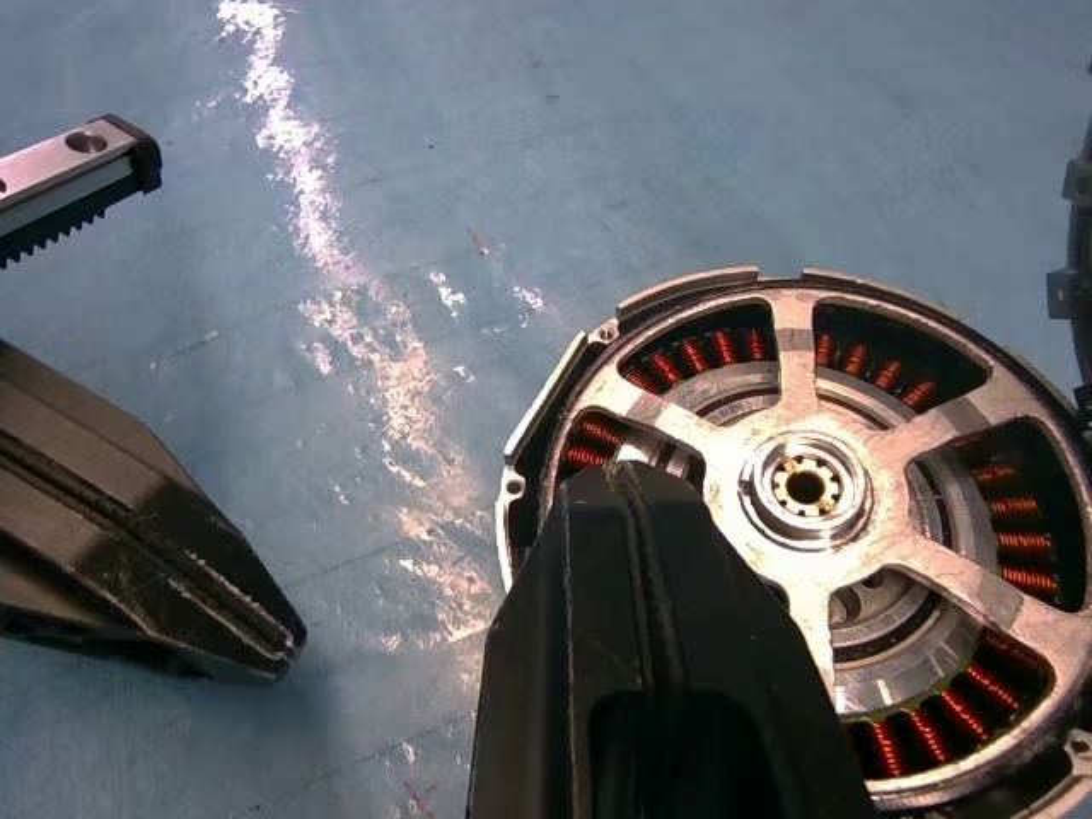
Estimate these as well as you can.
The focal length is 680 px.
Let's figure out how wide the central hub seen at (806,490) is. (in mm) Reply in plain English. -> The real-world width of the central hub seen at (806,490) is close to 20 mm.
